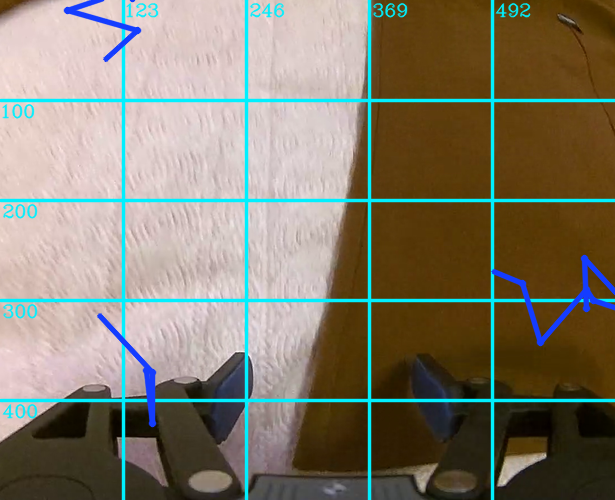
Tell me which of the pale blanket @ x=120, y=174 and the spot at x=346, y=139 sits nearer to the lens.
pale blanket @ x=120, y=174
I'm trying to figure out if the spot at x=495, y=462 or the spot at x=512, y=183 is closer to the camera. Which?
spot at x=495, y=462
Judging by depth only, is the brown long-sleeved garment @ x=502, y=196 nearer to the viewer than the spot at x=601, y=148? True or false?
true
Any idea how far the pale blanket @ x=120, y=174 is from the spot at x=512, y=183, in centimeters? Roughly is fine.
19
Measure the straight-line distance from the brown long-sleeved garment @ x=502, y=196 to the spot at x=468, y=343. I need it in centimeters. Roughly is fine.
8
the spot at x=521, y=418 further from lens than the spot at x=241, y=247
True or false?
false
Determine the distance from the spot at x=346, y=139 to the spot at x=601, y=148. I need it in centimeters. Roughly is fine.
19
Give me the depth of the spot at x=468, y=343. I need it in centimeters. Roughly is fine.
17
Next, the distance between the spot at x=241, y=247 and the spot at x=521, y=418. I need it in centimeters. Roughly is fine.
12
